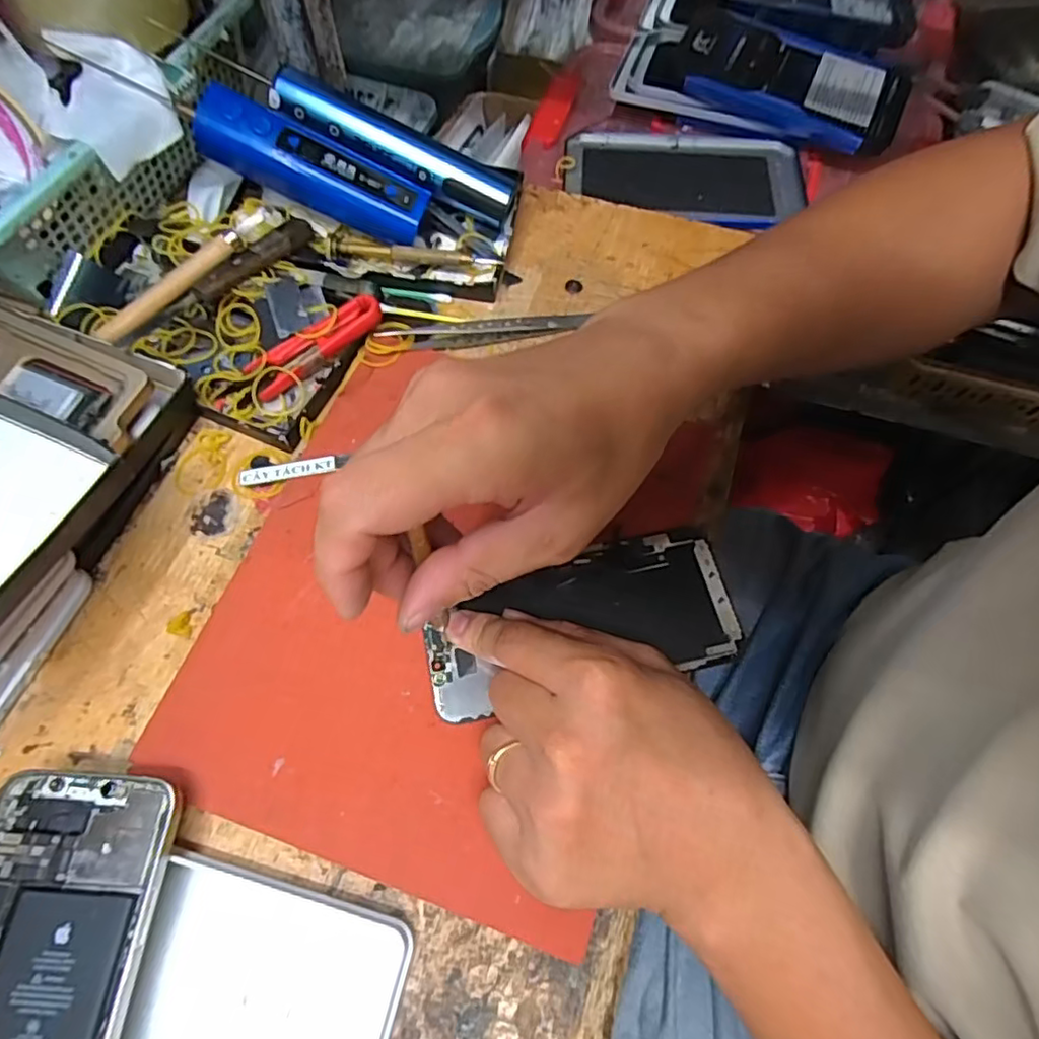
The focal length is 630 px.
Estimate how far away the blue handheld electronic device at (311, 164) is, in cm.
37.2
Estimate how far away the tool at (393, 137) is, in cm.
38.8
